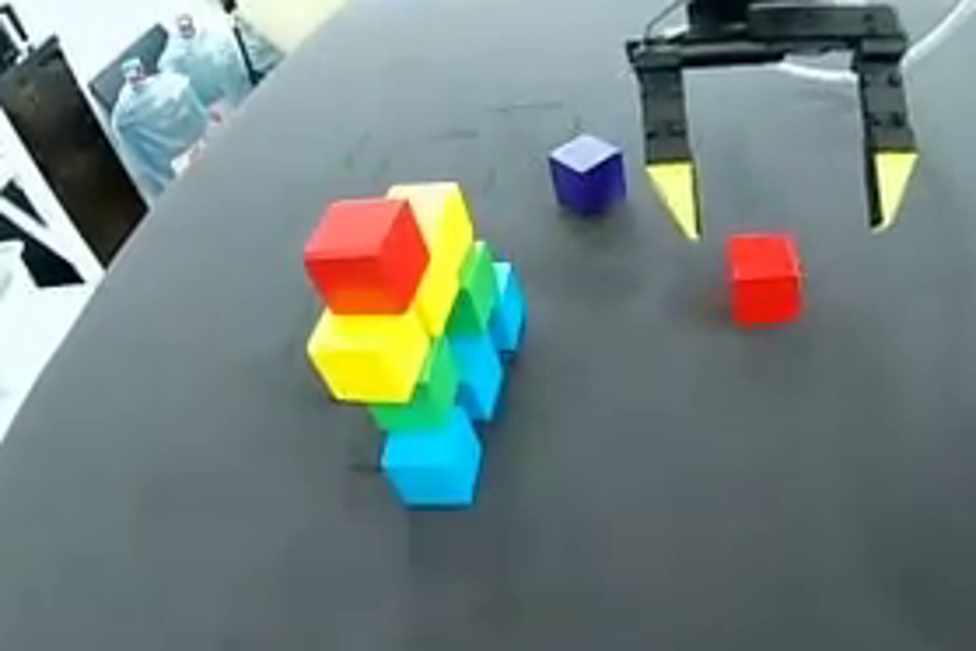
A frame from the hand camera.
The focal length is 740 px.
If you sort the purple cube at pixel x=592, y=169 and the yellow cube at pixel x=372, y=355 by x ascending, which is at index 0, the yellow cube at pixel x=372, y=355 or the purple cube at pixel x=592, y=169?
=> the yellow cube
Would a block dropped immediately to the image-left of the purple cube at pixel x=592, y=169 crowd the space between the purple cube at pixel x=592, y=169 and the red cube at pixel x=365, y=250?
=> yes
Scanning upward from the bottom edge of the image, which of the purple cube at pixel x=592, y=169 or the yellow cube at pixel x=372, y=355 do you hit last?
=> the purple cube
